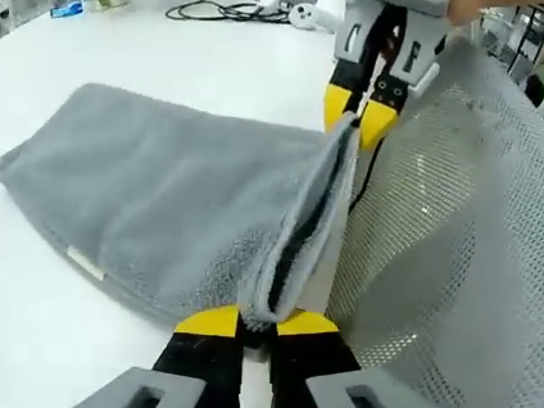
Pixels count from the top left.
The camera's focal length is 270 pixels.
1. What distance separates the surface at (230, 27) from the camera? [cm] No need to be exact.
From where the picture was taken, the surface at (230, 27) is about 47 centimeters away.
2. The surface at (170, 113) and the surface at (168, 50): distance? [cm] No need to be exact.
As the crow flies, the surface at (170, 113) to the surface at (168, 50) is 23 centimeters.
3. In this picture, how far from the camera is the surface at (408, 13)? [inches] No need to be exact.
From the lens, the surface at (408, 13) is about 6 inches away.
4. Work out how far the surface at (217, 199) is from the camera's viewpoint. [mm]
The surface at (217, 199) has a depth from the camera of 206 millimeters.
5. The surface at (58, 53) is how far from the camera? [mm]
The z-distance from the camera to the surface at (58, 53) is 370 millimeters.
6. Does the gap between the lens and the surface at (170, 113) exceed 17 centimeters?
yep
